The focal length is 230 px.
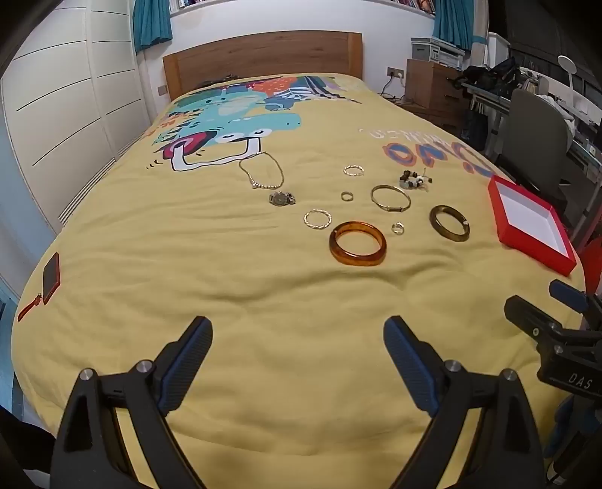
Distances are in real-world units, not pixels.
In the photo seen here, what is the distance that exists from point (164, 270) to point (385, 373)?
293 millimetres

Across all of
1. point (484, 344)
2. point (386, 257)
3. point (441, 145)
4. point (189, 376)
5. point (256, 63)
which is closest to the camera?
point (189, 376)

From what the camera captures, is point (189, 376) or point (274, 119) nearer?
point (189, 376)

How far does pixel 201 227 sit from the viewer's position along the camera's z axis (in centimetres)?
32.8

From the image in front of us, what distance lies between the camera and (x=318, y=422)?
0.516 ft

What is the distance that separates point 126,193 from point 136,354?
17.53 inches

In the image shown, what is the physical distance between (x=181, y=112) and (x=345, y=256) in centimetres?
133.8

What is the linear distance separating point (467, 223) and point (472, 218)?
0.031 metres

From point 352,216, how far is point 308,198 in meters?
0.078

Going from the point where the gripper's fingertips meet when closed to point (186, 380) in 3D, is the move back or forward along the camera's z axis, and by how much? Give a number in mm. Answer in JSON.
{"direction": "back", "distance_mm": 56}

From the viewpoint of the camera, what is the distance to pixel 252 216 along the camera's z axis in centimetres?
33.8

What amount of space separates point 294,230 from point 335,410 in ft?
0.742

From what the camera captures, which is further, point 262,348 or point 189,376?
point 262,348

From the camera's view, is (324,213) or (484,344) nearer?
(484,344)

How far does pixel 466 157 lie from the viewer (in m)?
0.478

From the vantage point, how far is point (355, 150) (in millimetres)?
465

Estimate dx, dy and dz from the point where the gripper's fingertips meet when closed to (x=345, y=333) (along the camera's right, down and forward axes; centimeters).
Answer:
(4.7, 4.4, 8.2)

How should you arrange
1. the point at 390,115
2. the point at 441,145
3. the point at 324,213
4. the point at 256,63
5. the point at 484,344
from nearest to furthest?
the point at 484,344 < the point at 324,213 < the point at 441,145 < the point at 390,115 < the point at 256,63

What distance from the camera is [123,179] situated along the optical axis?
1.711 ft

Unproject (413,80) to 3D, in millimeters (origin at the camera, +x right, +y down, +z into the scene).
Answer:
(981, -1468, 1364)

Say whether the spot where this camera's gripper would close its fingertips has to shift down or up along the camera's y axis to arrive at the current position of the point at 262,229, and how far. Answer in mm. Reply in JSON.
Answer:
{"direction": "up", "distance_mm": 67}

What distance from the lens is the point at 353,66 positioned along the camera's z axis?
1.340 m

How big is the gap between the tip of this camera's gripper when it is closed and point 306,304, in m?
0.111

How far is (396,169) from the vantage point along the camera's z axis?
41.3 centimetres

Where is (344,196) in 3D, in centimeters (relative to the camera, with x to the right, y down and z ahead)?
(7.5, -9.0, 35.6)

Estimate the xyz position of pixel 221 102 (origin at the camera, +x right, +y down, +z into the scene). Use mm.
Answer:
(-425, -833, 1031)

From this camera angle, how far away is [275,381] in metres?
0.186
